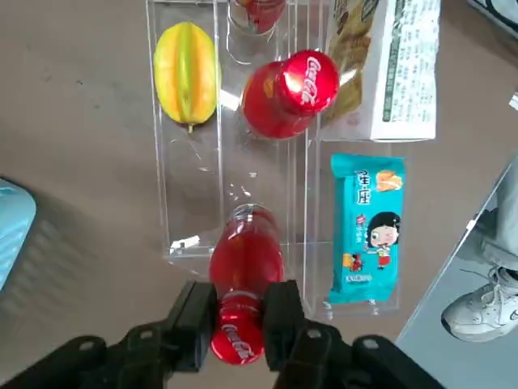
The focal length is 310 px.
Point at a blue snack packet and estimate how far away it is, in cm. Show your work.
Location: (369, 182)
Edges: (366, 300), (368, 156)
Size in pixels = sqrt((368 - 366)**2 + (300 - 156)**2) = 144 px
True size ~ 11.6 cm
Depth = focal length * true size / size in pixels = 310 * 11.6 / 144 = 25.0 cm
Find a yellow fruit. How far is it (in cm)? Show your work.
Location: (184, 61)
Edges: (186, 22), (186, 123)
Size in pixels = 123 - 22 = 101 px
True size ~ 10.3 cm
Depth = focal length * true size / size in pixels = 310 * 10.3 / 101 = 31.6 cm
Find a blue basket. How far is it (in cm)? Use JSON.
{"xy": [17, 203], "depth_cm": 34.3}
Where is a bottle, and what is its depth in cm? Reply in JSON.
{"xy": [286, 92], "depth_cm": 14.1}
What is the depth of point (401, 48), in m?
0.15
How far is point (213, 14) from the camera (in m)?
0.37
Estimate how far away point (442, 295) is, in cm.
87.8
